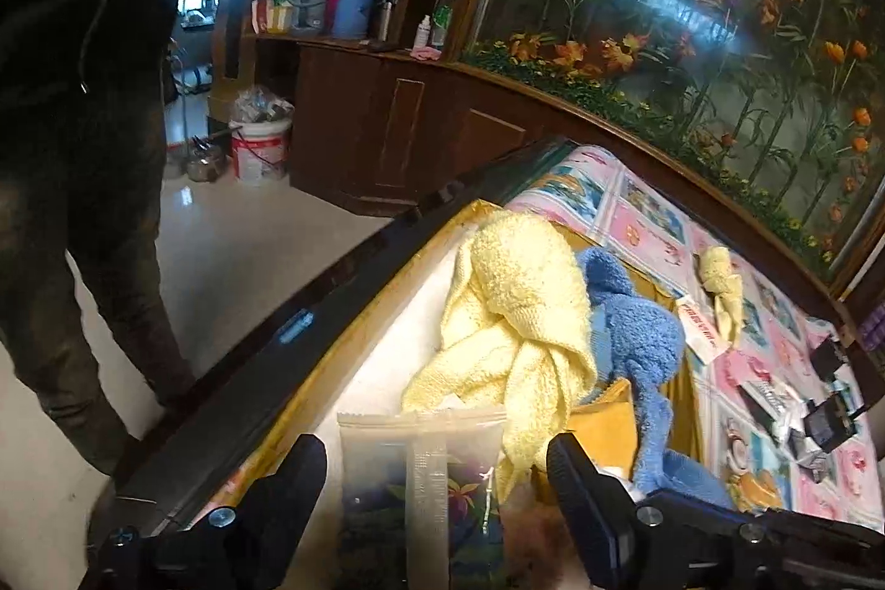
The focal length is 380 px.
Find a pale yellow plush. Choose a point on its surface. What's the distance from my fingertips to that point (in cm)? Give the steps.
Where the fingertips would meet: at (435, 439), depth ≈ 13.1 cm
Pale yellow plush: at (515, 322), depth ≈ 15.1 cm
Ahead = object depth − fingertip depth = 15.1 − 13.1 = 2.0 cm
Right of the fingertips ≈ 3.2 cm
Down from the fingertips ≈ -4.2 cm
Straight-line distance = √(ahead² + right² + down²) = √(2.0² + 3.2² + (-4.2)²) = 5.6 cm
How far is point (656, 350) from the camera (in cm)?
19.1
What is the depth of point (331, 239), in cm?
146.2
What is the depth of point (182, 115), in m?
2.051
